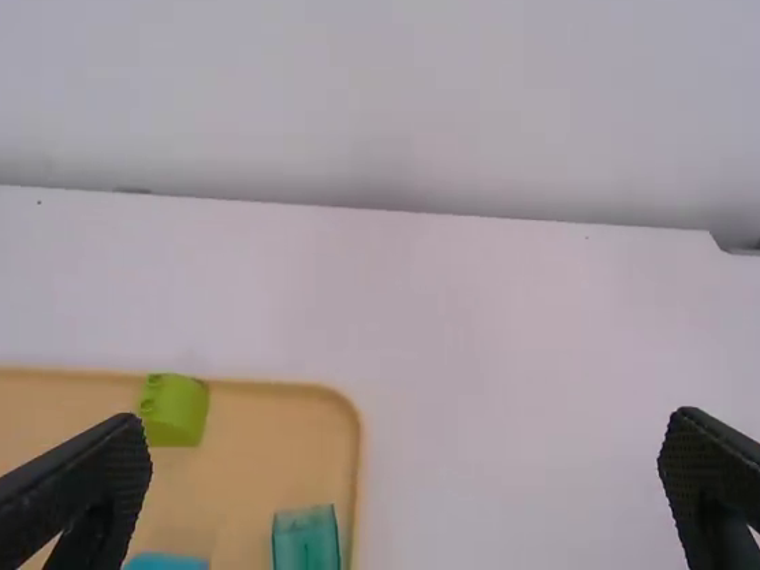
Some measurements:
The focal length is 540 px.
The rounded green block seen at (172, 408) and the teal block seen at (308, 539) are 10.8 cm apart.
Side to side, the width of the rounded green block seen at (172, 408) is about 4.2 cm.
